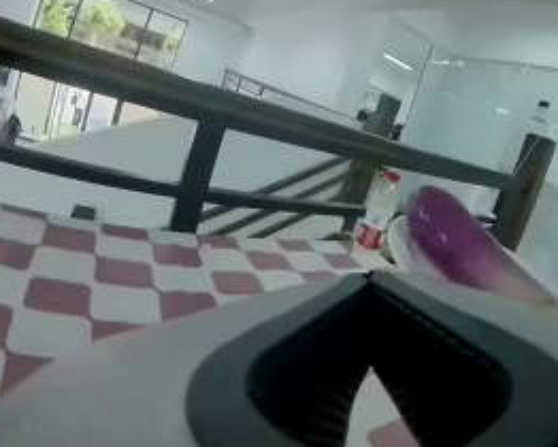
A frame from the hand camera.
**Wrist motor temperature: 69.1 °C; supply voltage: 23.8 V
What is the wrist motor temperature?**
The wrist motor temperature is 69.1 °C.

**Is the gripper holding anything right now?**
No, the gripper does not appear to be holding anything.

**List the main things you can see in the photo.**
Eggplant, white dish, plastic bottle, checkered tablecloth, railing, windows, gripper

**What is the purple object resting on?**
The purple object is resting on a white dish.

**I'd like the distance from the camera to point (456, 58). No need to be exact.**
13ft

